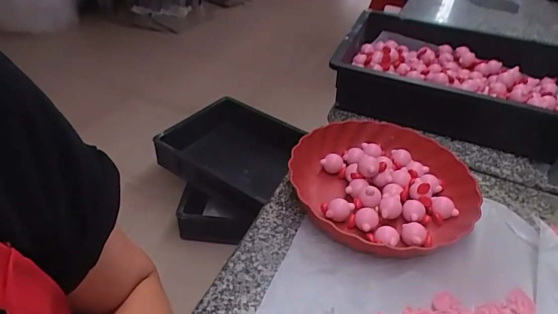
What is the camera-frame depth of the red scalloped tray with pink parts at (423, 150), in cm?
54.4
